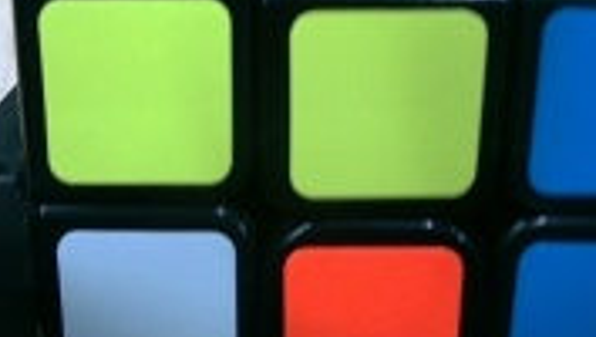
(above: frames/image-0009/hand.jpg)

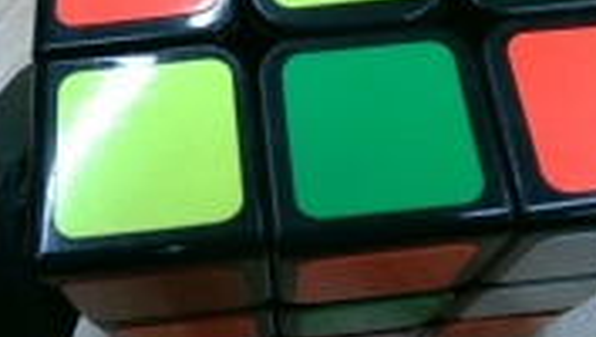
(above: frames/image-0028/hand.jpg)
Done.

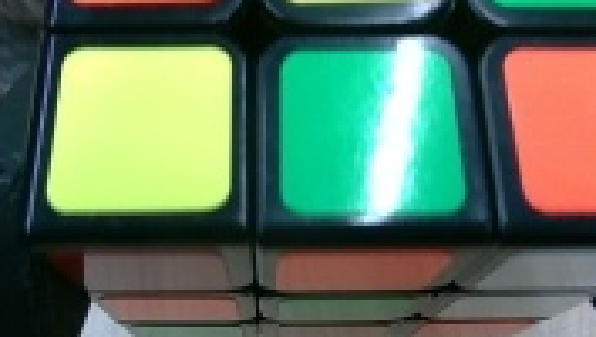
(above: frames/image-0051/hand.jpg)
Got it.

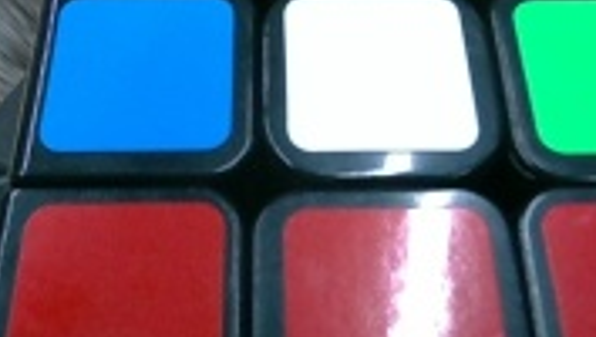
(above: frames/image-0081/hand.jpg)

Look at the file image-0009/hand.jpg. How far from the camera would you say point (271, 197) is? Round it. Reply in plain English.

6 cm or so.

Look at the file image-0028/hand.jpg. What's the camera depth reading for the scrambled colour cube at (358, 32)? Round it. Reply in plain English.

Looks like 6 cm.

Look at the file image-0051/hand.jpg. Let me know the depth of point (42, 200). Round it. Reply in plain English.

I'd estimate 6 cm.

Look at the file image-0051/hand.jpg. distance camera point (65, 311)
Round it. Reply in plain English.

Approximately 8 cm.

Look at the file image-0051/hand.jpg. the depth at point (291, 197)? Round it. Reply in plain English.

Estimated at 6 cm.

